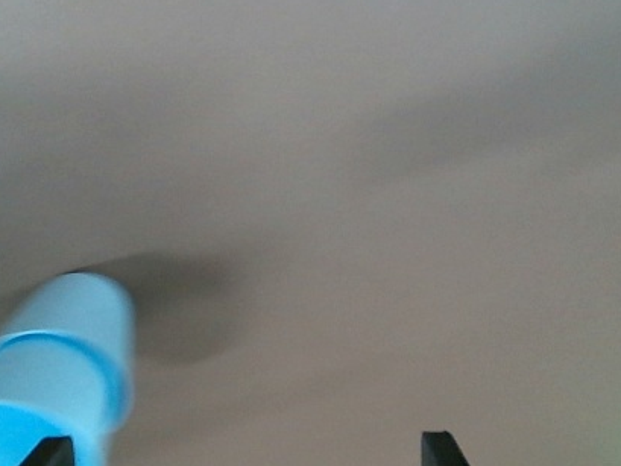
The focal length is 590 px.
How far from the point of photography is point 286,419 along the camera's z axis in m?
0.414

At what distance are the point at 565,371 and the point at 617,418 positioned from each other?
0.234 feet

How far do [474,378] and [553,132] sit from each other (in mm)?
180

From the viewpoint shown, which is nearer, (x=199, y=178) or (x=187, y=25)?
(x=187, y=25)

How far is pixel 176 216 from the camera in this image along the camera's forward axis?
34.0 centimetres

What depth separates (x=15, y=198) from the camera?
0.319 meters

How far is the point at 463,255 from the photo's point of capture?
379mm

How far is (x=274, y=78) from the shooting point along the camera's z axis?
0.316 meters

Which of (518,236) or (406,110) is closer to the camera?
(406,110)

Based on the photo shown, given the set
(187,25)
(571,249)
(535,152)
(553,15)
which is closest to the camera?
(187,25)

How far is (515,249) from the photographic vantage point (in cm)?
38.2

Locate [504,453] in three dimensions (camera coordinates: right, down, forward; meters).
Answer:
(0.149, 0.169, 0.456)

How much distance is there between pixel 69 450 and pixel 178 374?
246mm

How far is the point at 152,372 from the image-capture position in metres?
0.381

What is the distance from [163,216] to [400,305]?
0.163 metres

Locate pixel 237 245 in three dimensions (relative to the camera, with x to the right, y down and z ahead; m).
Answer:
(-0.044, 0.007, 0.354)

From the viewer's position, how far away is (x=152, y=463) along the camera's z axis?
411 millimetres

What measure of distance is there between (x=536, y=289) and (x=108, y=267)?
276 millimetres

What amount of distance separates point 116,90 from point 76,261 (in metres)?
0.104

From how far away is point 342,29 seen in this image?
1.020 ft

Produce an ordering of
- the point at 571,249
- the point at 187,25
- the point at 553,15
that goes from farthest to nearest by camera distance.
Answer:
the point at 571,249, the point at 553,15, the point at 187,25

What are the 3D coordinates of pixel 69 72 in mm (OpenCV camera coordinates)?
(-125, -83, 298)

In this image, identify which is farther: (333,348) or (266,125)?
(333,348)
